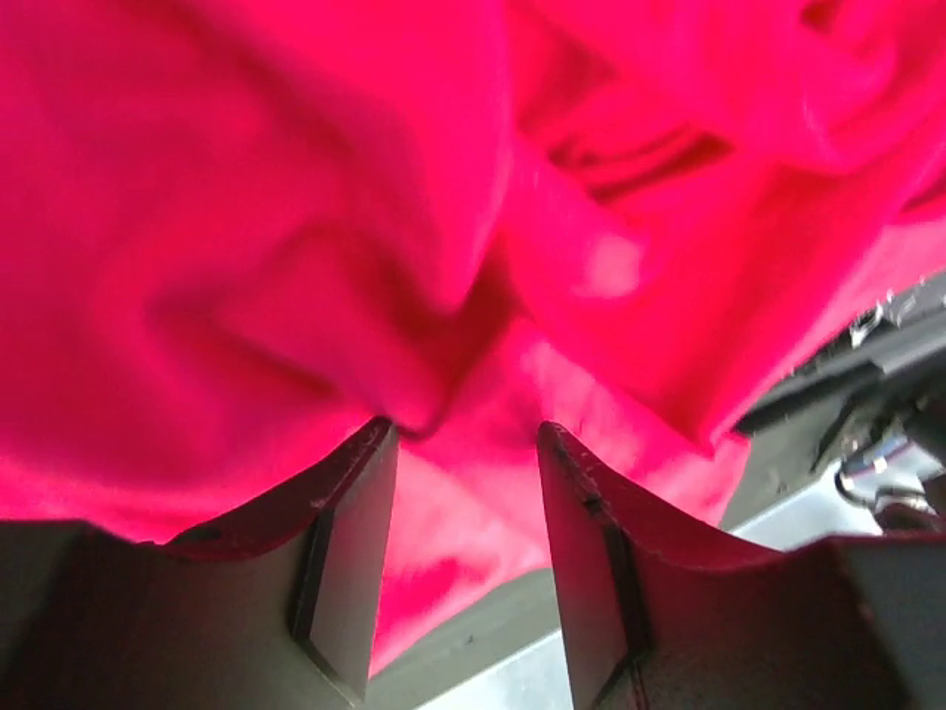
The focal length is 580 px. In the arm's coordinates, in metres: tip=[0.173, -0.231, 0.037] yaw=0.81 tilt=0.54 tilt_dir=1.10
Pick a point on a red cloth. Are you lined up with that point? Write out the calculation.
Red cloth: at (475, 221)
Spot straight below the gripper: (464, 431)
Gap right in the image ≈ 0.004 m
Gap up in the image ≈ 0.058 m
Image right, in the arm's axes = (cos(yaw), sin(yaw)) = (cos(0.81), sin(0.81)) = (0.689, 0.724)
Image up, in the arm's axes = (-sin(yaw), cos(yaw)) = (-0.724, 0.689)
Move = gap right * image right + gap up * image up = 0.004 * (0.689, 0.724) + 0.058 * (-0.724, 0.689) = (-0.039, 0.043) m
New position = tip + move = (0.173, -0.231) + (-0.039, 0.043) = (0.134, -0.188) m
Length of the move = sqrt((-0.039)^2 + 0.043^2) = 0.058 m
Lined up (within 0.02 m)? 0.058 >= 0.02, so no
